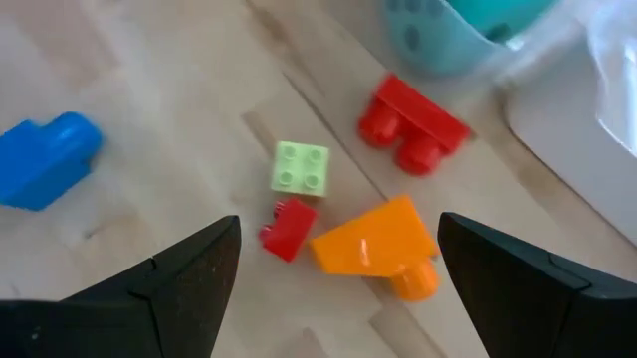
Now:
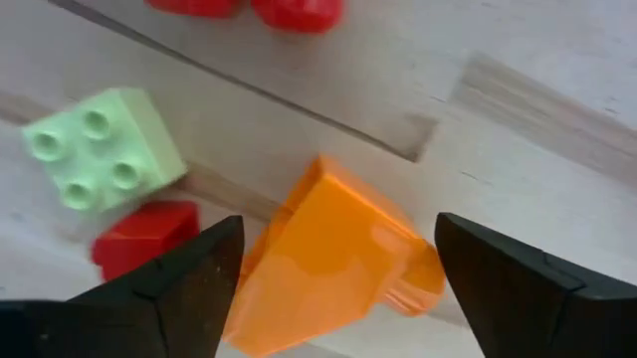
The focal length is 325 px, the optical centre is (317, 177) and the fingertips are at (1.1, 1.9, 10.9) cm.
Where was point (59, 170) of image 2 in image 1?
[283, 165]
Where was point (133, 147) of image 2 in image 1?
[321, 173]
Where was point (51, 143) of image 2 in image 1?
[292, 152]
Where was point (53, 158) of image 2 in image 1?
[289, 158]
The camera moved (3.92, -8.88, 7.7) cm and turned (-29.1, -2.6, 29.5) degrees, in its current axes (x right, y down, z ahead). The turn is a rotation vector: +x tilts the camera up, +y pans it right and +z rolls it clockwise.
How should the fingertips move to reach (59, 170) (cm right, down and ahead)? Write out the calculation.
In image 1: (283, 165)
Lens distortion: small
Corrected for the turn = (283, 165) rotated by (29.1, 2.6, -29.5) degrees = (246, 8)
Disparity in x = 246 − 59 = 187 px
Pixels from centre = 246 − 317 = -71 px
Depth = (focal length × move right − pixels from centre × move ahead) ÷ disparity = (325 × 3.92 − (-71) × 7.7) ÷ 187 = (1274 − (-546.7)) ÷ 187 = 1820.7 ÷ 187 = 9.7 cm
Right of the camera ≈ -7.9 cm
Down from the camera ≈ -0.2 cm
From the fingertips = (right, down, depth) − fingertips = (-7.9, -0.2, 9.7) − (1.1, 1.9, 10.9) = (-9.0, -2.1, -1.2) cm
Is that point where the fingertips would close? no
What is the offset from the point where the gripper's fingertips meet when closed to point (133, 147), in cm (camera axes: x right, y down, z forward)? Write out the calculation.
In image 1: (321, 173)
Lens distortion: small
Corrected for the turn = (321, 173) rotated by (29.1, 2.6, -29.5) degrees = (287, -7)
Disparity in x = 287 − 133 = 154 px
Pixels from centre = 287 − 317 = -30 px
Depth = (focal length × move right − pixels from centre × move ahead) ÷ disparity = (325 × 3.92 − (-30) × 7.7) ÷ 154 = (1274 − (-231)) ÷ 154 = 1505 ÷ 154 = 9.8 cm
Right of the camera = (x − centre x) × depth ÷ focal length = (133 − 317) × 9.8 ÷ 325 = -5.5 cm
Down from the camera = (y − centre y) × depth ÷ focal length = (147 − 177) × 9.8 ÷ 325 = -0.9 cm
From the fingertips = (right, down, depth) − fingertips = (-5.5, -0.9, 9.8) − (1.1, 1.9, 10.9) = (-6.6, -2.8, -1.1) cm
Is that point where the fingertips would close? no
